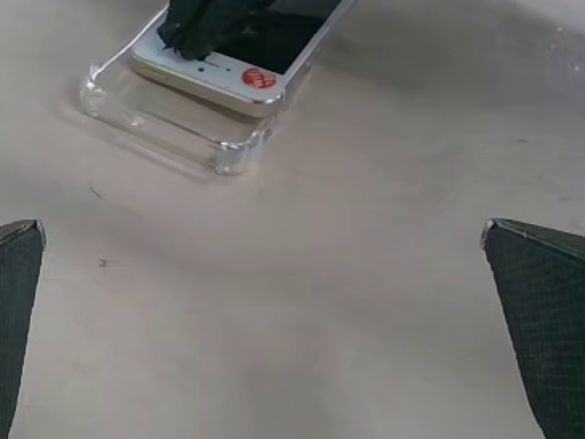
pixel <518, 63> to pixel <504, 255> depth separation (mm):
172
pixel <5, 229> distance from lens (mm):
87
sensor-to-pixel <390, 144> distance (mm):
213
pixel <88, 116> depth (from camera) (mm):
187
